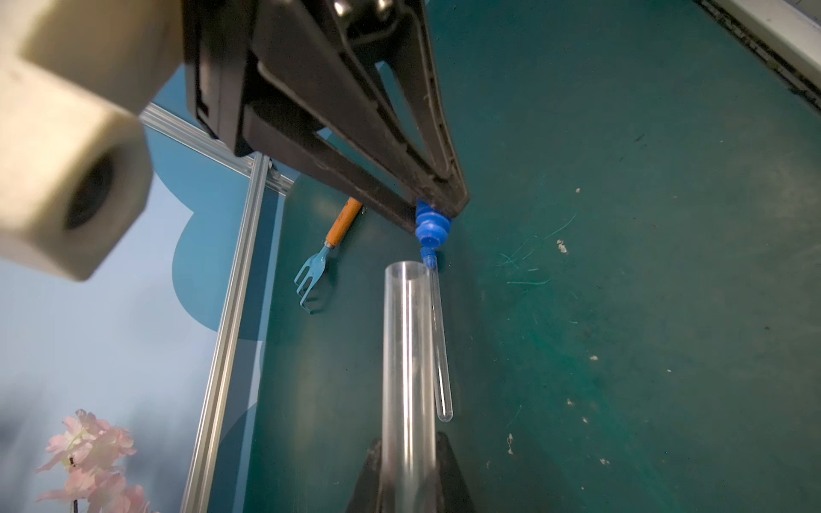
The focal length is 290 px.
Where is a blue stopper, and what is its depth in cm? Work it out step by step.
Location: (431, 223)
Edges: (417, 224), (450, 226)
Apparent span = √((450 − 417)² + (226 − 224)²) = 33 px
Real span ≈ 1.3 cm
Depth = focal length × real span / apparent span = 290 × 1.3 / 33 = 11.4 cm
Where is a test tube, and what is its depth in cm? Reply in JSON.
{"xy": [409, 476], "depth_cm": 7.3}
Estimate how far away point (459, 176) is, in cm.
10.7
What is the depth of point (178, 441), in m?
0.452
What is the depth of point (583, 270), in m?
0.200
